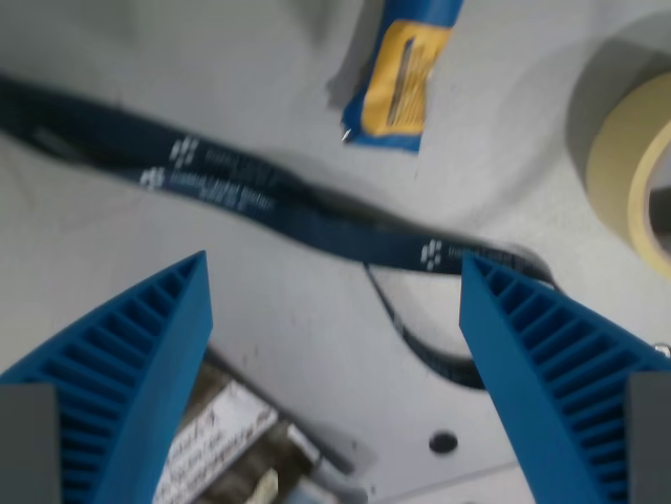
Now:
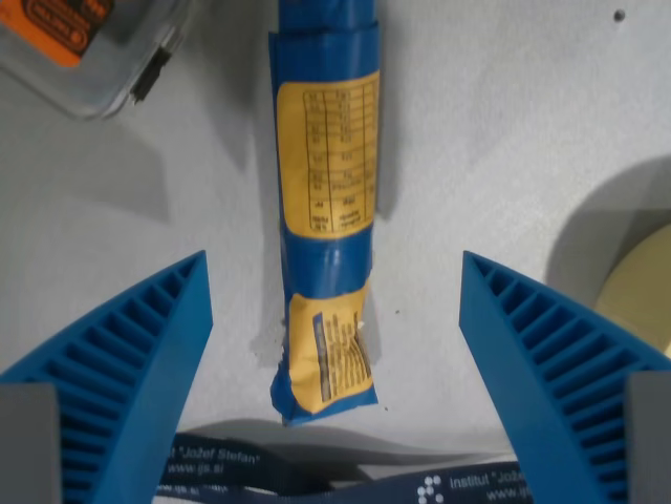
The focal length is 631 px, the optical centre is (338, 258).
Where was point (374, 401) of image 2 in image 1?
[416, 150]
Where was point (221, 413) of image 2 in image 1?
[283, 142]
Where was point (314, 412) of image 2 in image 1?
[375, 135]
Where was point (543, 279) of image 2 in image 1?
[570, 92]
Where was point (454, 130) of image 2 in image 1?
out of view
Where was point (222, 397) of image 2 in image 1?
[288, 127]
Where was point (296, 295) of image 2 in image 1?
[396, 21]
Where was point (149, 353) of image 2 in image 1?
on the gripper
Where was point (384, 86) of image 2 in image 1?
out of view
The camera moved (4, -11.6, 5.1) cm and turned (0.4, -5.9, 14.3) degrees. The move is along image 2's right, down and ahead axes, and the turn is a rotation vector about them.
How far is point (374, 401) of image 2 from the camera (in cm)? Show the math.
In image 1: (416, 150)
Lens distortion: small
Without the rotation = (416, 150) rotated by (-0.4, 5.9, -14.3) degrees = (453, 129)
Parallax in y = 129 - 401 = -272 px
Pixels from centre = 129 - 258 = -129 px
Depth = (focal length · move down - pixels from centre · move ahead) / parallax = (631 · (-11.6) - (-129) · 5.1) / (-272) = (-7319.6 - (-657.9)) / (-272) = -6661.7 / (-272) = 24.5 cm
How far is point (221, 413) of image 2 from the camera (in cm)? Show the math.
In image 1: (283, 142)
Lens distortion: small
Without the rotation = (283, 142) rotated by (-0.4, 5.9, -14.3) degrees = (321, 156)
Parallax in y = 156 - 413 = -257 px
Pixels from centre = 156 - 258 = -102 px
Depth = (focal length · move down - pixels from centre · move ahead) / parallax = (631 · (-11.6) - (-102) · 5.1) / (-257) = (-7319.6 - (-520.2)) / (-257) = -6799.4 / (-257) = 26.5 cm
